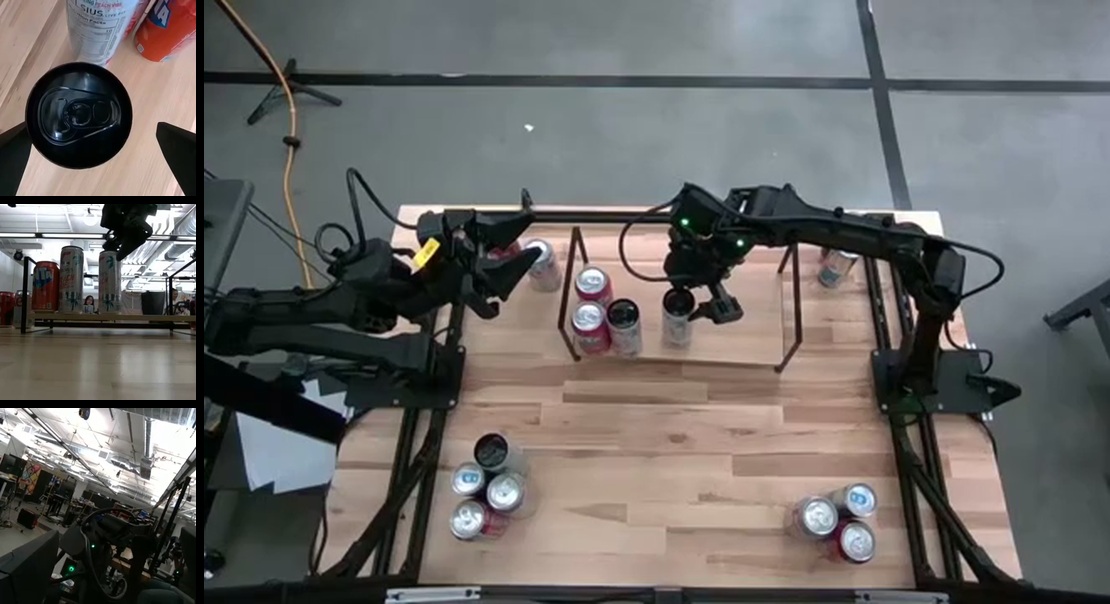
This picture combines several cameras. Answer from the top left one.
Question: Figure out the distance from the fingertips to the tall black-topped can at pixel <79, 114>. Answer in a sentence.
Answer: The gap from the gripper tips to the tall black-topped can at pixel <79, 114> is around 17 millimetres.

